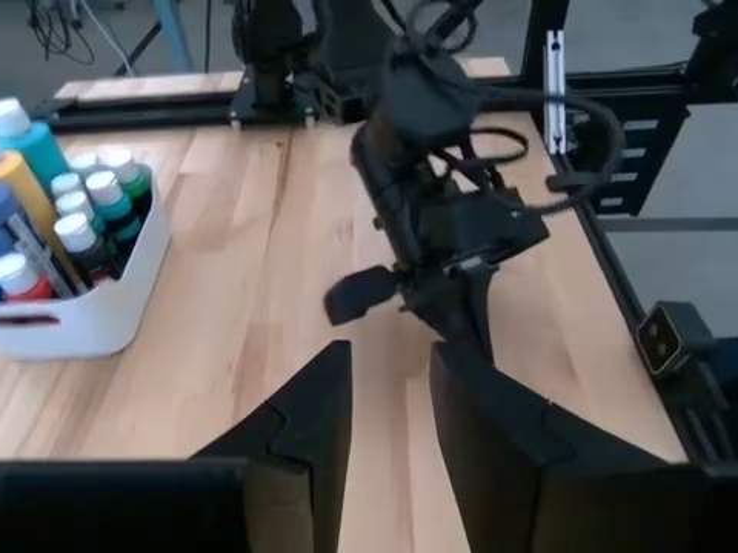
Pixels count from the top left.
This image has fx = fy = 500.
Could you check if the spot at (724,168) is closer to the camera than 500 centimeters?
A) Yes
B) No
A)
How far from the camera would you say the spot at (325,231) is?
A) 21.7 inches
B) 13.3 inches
A)
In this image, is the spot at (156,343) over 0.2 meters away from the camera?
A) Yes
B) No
A)
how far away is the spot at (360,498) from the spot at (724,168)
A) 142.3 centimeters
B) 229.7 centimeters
B)
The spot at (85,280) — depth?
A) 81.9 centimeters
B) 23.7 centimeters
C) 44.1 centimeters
C)
